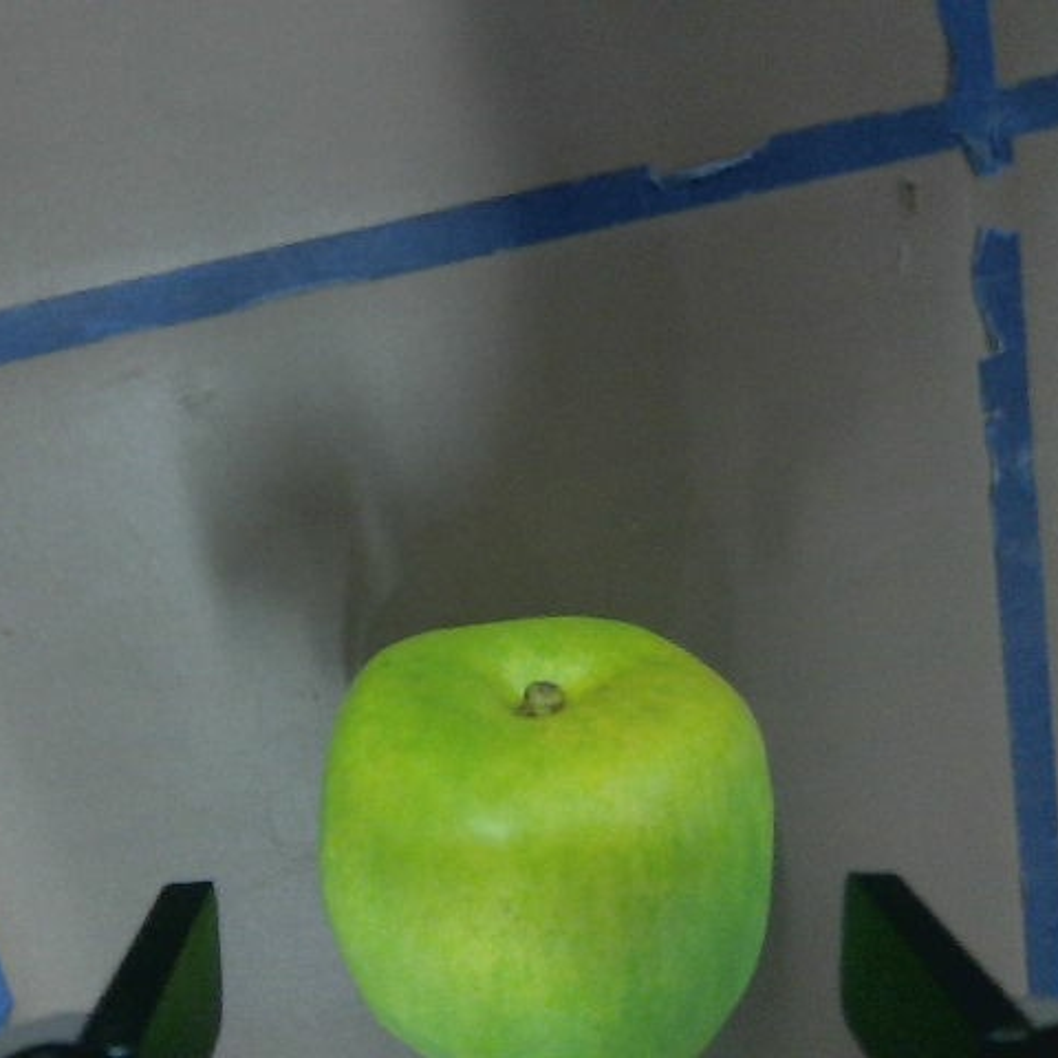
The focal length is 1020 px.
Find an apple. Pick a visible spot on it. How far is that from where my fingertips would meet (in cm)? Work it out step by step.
Where the fingertips would meet: at (523, 899), depth ~ 16.0 cm
Apple: at (549, 792), depth ~ 14.9 cm
Forward = object depth - fingertip depth = 14.9 - 16.0 = -1.1 cm
Right of the fingertips ~ 0.3 cm
Down from the fingertips ~ -2.0 cm
Total distance = sqrt(forward**2 + right**2 + down**2) = sqrt((-1.1)**2 + 0.3**2 + (-2.0)**2) = 2.3 cm
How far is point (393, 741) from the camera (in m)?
0.162
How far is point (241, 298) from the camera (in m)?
0.193
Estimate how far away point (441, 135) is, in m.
0.188
